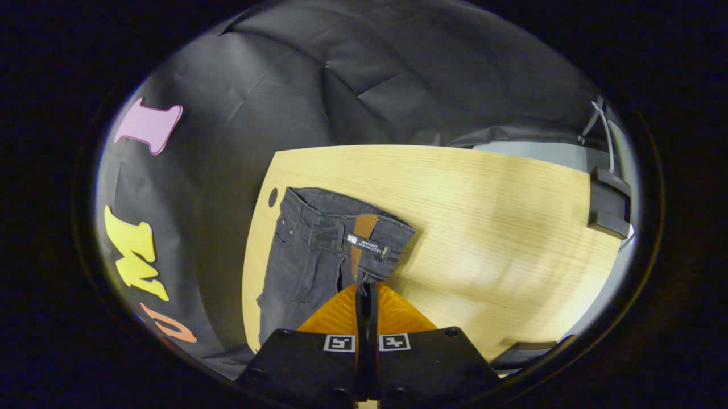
Does the waistband near (364, 238) appear closer to the camera than the spot at (263, 169) in this picture? Return JSON.

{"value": true}

Is the distance from the camera to the spot at (259, 224) smaller than the distance from the camera to the spot at (392, 238)? Return JSON.

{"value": false}

the spot at (444, 176) or the spot at (245, 314) nearer to camera
Return JSON.

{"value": "spot at (444, 176)"}

Range to the spot at (426, 225) (cm)? Return JSON.

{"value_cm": 16.1}

